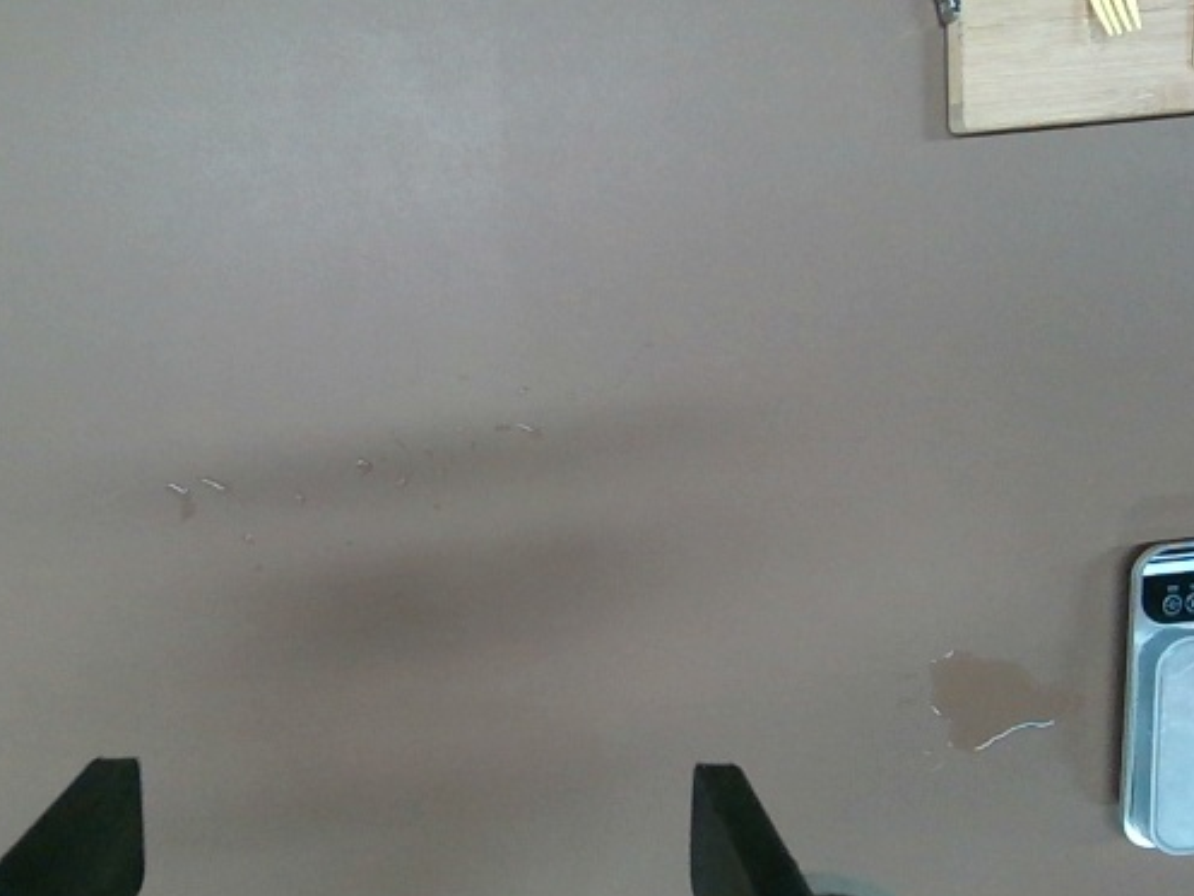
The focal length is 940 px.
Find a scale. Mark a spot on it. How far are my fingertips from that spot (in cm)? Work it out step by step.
Where the fingertips would meet: at (420, 785), depth ≈ 16.4 cm
Scale: at (1180, 793), depth ≈ 57.4 cm
Forward = object depth − fingertip depth = 57.4 − 16.4 = 41.0 cm
Right of the fingertips ≈ 44.5 cm
Down from the fingertips ≈ 16.2 cm
Distance = √(forward² + right² + down²) = √(41.0² + 44.5² + 16.2²) = 62.6 cm
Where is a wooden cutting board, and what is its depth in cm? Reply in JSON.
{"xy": [1031, 54], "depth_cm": 52.0}
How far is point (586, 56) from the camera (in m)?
0.51
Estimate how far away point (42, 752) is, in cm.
56.4
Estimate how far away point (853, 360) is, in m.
0.55
